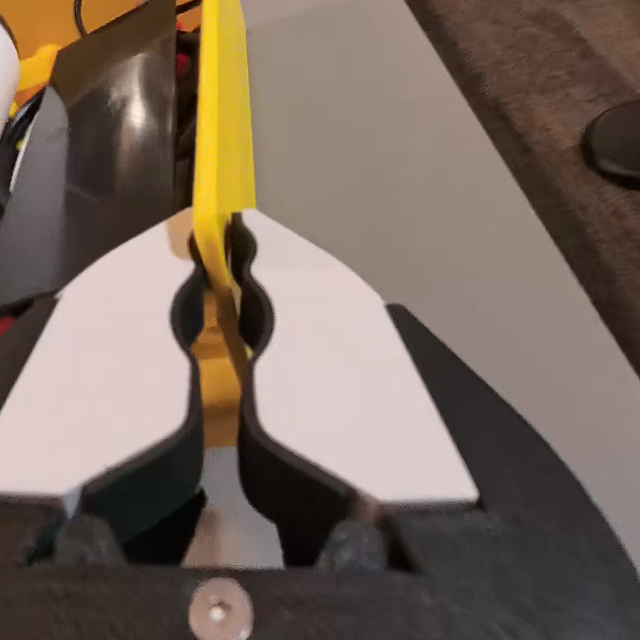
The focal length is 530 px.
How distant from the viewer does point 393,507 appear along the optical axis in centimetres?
7.1

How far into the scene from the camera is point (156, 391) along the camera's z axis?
0.254 feet

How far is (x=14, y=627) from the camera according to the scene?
0.049 m

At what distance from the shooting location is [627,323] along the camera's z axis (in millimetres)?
975

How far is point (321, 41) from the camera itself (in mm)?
297

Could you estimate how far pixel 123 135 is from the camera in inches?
7.17

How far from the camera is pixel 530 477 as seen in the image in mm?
78

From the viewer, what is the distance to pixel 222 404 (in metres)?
0.143
